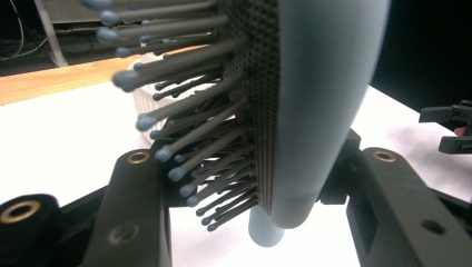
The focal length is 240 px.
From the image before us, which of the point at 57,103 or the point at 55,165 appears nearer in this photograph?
the point at 55,165

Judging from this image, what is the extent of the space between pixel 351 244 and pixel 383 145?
211 millimetres

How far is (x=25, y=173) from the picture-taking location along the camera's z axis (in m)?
0.246

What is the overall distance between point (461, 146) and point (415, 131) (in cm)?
16.1

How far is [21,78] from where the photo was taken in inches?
14.65

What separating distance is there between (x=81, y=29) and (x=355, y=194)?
2.127 meters

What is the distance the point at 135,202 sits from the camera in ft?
0.200

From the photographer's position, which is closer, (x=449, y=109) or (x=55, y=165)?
(x=55, y=165)

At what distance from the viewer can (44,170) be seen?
252 mm

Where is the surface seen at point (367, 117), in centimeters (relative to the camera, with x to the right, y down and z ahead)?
(24.7, -3.0, 45.0)

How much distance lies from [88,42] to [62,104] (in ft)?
5.431

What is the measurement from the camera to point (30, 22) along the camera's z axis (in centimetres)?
130.3

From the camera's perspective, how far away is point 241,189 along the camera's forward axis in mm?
87

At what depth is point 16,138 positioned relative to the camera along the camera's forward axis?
273 millimetres

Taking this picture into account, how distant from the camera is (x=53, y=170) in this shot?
25.4 centimetres

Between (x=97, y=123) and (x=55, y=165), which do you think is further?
(x=97, y=123)

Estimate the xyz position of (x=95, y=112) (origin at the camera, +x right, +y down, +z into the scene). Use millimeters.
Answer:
(-190, -28, 325)
